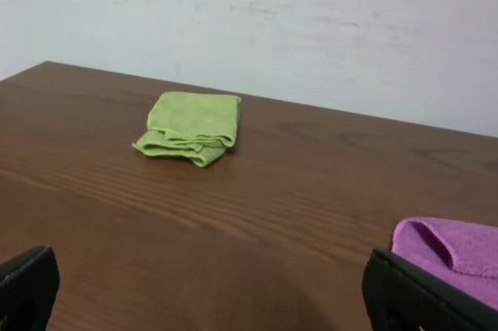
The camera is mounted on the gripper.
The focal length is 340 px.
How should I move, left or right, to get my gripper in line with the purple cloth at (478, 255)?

Right.

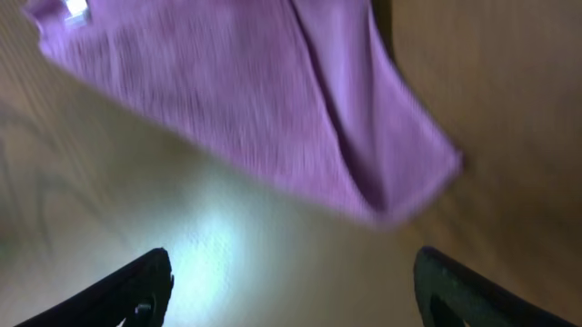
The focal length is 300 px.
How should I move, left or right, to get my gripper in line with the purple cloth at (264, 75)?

Left.

